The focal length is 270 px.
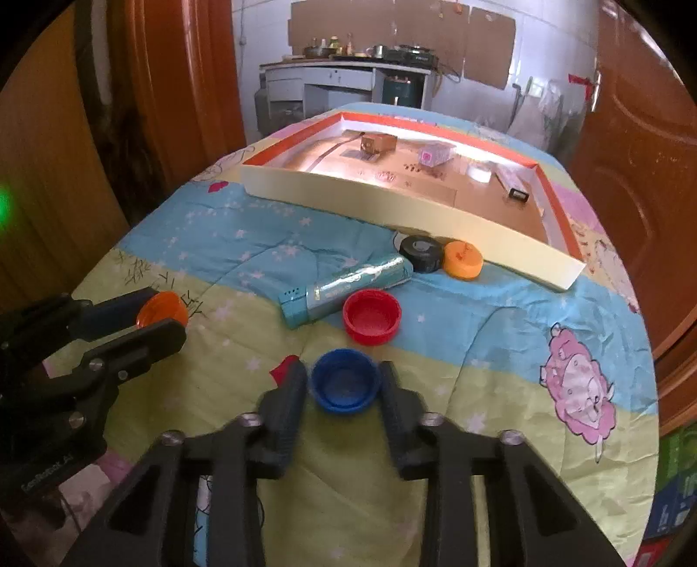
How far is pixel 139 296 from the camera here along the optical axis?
4.58 inches

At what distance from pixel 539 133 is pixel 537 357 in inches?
57.45

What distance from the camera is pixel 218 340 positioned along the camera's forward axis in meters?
0.138

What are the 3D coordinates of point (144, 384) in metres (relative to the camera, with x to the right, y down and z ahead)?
(-0.114, 0.049, 0.118)

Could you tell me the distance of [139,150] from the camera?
197 millimetres

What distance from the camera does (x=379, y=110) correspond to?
49.6 cm

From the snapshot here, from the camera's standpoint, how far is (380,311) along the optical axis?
0.479ft

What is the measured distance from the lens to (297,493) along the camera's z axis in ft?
0.302

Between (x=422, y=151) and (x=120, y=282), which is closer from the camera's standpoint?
(x=120, y=282)

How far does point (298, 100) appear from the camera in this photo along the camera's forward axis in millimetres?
1546

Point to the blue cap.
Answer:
[344,382]

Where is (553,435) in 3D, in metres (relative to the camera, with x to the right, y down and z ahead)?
(0.115, 0.075, 0.100)

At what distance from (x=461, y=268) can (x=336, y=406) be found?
0.116 meters

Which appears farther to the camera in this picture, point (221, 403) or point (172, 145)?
point (172, 145)

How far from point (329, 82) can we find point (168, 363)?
1888 mm

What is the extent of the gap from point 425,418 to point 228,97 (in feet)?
1.294

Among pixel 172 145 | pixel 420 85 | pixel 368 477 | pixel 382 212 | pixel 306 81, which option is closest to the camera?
pixel 368 477

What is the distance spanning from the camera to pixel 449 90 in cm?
139.9
